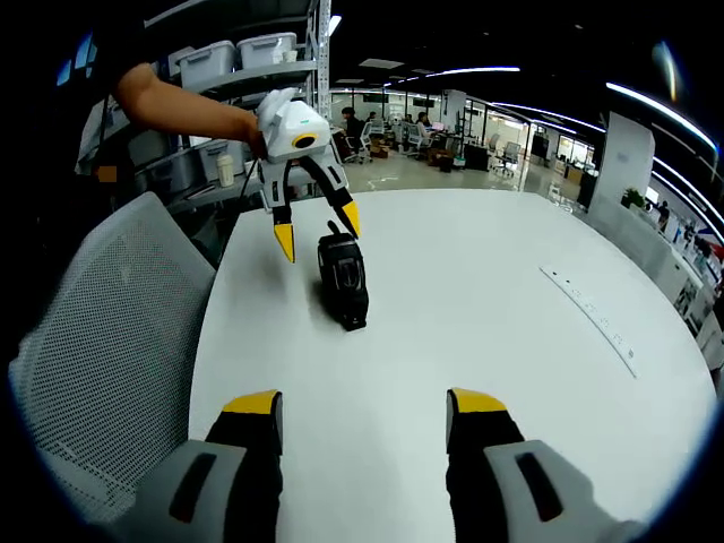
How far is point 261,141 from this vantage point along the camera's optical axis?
0.248 m

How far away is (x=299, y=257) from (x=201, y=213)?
4.997ft

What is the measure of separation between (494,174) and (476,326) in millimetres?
5071

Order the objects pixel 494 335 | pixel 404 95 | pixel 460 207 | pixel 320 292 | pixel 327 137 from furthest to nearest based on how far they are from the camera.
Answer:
pixel 404 95, pixel 460 207, pixel 320 292, pixel 494 335, pixel 327 137

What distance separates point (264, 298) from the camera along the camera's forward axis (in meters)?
0.313

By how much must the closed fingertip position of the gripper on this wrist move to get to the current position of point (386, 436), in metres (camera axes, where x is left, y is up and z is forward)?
(-0.013, -0.075, 0.052)

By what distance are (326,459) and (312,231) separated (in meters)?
0.402

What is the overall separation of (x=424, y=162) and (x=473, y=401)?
202.88 inches

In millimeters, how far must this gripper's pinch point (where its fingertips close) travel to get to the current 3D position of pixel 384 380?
106

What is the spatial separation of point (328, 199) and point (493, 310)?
0.267 m

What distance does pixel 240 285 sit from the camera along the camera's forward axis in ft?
1.094

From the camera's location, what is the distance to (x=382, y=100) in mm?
4592

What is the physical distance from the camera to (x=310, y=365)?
23.5cm

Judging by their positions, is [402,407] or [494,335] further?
[494,335]

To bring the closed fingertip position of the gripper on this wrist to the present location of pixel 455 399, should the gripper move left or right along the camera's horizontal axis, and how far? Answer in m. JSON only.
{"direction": "right", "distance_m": 0.035}

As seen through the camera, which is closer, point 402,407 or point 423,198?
point 402,407

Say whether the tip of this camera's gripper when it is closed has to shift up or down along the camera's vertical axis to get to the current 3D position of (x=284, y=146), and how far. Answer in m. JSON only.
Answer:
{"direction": "up", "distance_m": 0.208}

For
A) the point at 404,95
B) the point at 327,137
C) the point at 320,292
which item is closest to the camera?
the point at 327,137

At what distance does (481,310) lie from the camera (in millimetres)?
298

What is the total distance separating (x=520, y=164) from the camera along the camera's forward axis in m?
4.307

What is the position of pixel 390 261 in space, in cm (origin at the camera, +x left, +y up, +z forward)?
(-3.8, 2.9, 38.3)

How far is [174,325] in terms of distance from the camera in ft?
0.810

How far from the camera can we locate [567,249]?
0.454 metres

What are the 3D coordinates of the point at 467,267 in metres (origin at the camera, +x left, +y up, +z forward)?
(-0.168, 0.021, 0.375)

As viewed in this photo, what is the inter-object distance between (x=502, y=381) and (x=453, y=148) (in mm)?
5089

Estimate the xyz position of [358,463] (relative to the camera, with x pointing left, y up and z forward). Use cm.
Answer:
(0.8, -15.3, 15.7)

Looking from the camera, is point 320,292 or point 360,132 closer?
point 320,292
